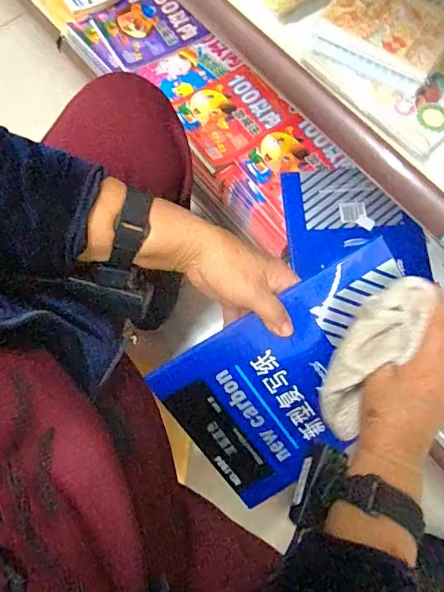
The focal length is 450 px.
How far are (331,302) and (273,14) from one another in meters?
0.30

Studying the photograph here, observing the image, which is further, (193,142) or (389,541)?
(193,142)

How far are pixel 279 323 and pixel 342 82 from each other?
244mm

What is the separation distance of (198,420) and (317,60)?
1.223 ft

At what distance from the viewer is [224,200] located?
2.221 feet

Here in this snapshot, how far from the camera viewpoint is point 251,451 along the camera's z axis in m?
0.47

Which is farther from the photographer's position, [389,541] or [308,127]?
[308,127]

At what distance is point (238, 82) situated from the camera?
69.5cm

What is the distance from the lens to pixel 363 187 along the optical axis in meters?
0.63

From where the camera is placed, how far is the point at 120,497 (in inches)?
10.99

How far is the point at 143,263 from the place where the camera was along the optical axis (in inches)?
15.61

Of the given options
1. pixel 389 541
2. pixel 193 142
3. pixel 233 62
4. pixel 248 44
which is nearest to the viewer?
pixel 389 541

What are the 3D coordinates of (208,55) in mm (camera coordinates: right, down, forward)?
(-23, -411, 731)

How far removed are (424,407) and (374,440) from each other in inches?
1.90

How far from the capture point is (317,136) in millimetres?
654

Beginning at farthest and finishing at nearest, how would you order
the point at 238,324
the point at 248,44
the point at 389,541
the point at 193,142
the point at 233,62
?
the point at 233,62
the point at 193,142
the point at 248,44
the point at 238,324
the point at 389,541

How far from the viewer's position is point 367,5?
0.40 m

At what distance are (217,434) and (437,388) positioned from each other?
0.693 feet

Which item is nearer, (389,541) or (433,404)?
(389,541)

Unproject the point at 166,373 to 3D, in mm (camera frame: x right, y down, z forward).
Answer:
(-51, 71, 429)

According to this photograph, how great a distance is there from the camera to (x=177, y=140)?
503mm

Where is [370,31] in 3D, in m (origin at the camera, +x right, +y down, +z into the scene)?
(0.138, -0.245, 0.390)

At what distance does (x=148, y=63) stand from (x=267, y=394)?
593 mm
